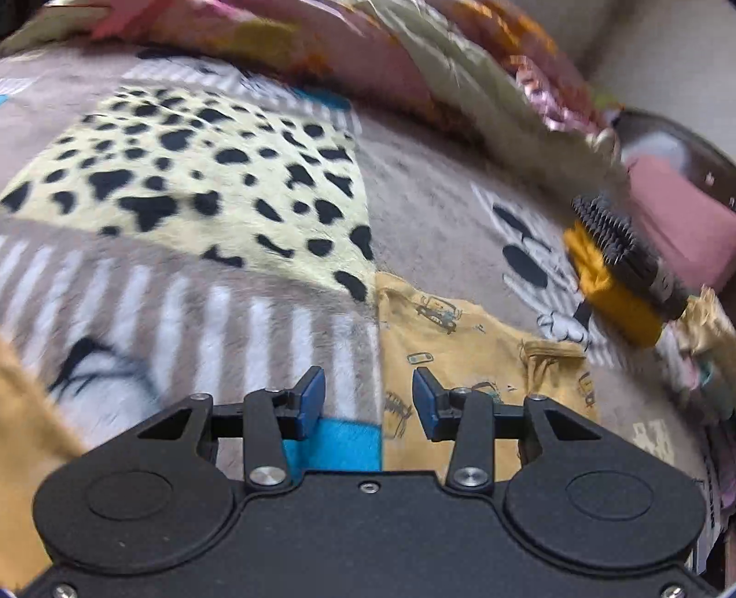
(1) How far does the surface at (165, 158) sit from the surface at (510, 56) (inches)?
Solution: Straight line: 28.4 inches.
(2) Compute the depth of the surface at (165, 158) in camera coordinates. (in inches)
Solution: The surface at (165, 158) sits about 8.5 inches away.
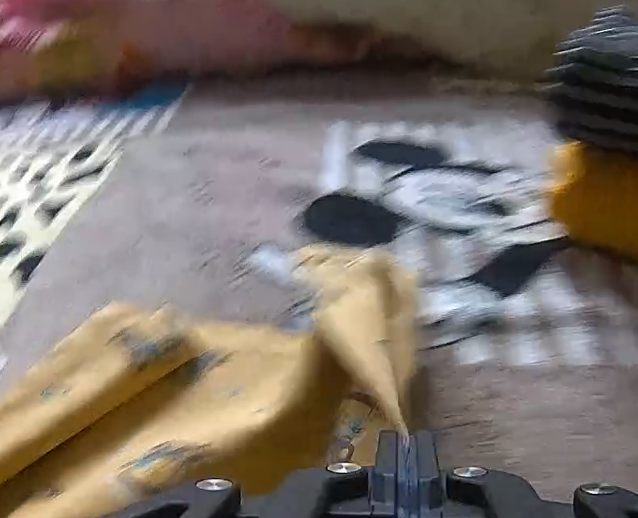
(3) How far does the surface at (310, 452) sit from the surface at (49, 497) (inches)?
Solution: Straight line: 4.1 inches.
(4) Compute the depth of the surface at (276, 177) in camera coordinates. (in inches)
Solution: The surface at (276, 177) sits about 16.2 inches away.
